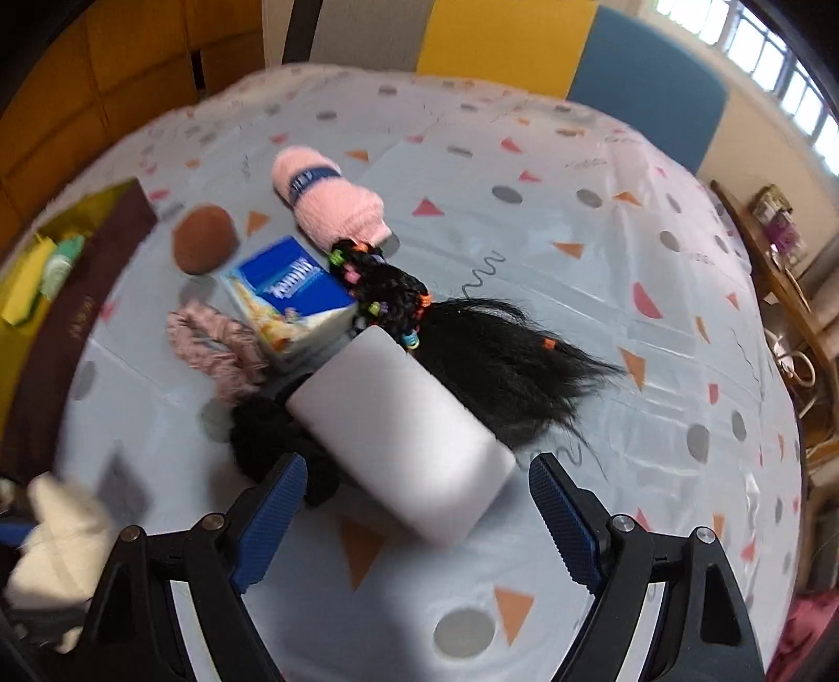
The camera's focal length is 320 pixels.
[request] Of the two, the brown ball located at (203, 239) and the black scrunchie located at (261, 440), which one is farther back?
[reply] The brown ball.
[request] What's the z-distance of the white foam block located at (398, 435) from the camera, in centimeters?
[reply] 13.4 cm.
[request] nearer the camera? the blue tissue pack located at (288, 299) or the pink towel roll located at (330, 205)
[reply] The blue tissue pack.
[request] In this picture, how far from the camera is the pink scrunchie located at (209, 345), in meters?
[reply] 0.153 m.
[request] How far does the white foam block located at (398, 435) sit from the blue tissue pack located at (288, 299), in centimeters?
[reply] 9.1 cm.
